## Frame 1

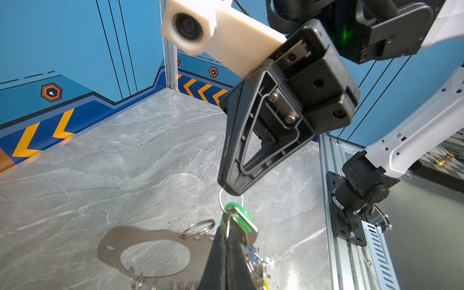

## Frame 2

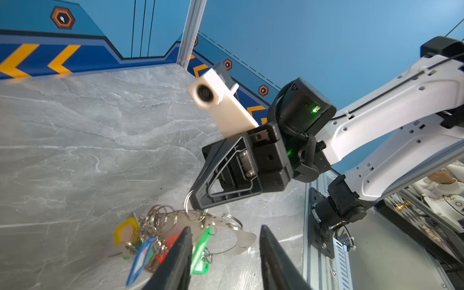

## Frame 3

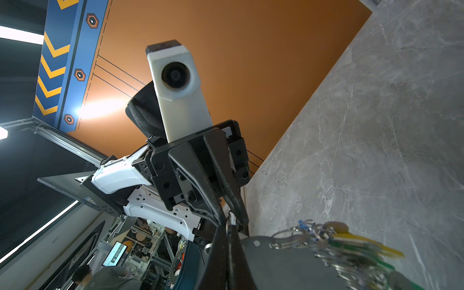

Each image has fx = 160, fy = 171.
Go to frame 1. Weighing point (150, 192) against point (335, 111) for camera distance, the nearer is point (335, 111).
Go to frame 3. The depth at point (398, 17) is 14.6 inches.
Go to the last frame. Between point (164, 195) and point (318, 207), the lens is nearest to point (164, 195).
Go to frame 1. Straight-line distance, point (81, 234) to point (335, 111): 17.0 inches.
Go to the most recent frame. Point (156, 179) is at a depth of 6.0 inches.
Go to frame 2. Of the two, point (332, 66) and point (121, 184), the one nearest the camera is point (121, 184).
